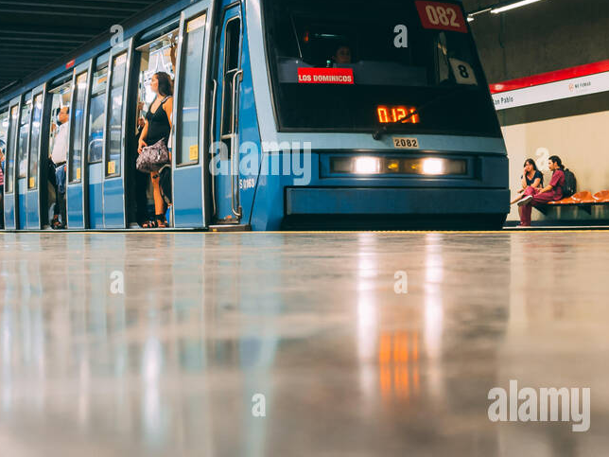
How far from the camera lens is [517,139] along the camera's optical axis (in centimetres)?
1849

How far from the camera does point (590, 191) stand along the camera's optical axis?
17.2 metres

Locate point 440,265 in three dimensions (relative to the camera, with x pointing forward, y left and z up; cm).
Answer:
(277, -38, -10)

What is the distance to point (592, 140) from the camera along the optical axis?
16.9m

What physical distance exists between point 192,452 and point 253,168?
756 centimetres

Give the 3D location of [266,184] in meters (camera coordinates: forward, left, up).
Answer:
(7.80, 0.31, 0.35)

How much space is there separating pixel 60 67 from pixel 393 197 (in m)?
7.30

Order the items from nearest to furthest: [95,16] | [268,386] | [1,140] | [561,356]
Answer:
1. [268,386]
2. [561,356]
3. [1,140]
4. [95,16]

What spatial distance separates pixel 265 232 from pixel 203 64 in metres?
2.26

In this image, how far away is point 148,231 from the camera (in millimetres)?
9880

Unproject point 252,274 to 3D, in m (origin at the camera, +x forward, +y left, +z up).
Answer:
(2.36, 0.12, -0.11)

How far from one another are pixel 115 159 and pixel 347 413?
1092cm

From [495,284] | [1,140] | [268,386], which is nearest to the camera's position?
[268,386]

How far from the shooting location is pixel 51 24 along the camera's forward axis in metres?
25.6

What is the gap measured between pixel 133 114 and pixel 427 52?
3.86 metres

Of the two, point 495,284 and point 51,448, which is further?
point 495,284

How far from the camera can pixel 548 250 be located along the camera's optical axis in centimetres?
388

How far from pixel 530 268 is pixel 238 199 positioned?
5756 mm

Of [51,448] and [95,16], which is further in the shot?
[95,16]

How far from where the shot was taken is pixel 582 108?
16.9 meters

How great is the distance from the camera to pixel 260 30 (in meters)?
8.31

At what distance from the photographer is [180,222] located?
9364mm

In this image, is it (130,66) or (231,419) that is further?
(130,66)
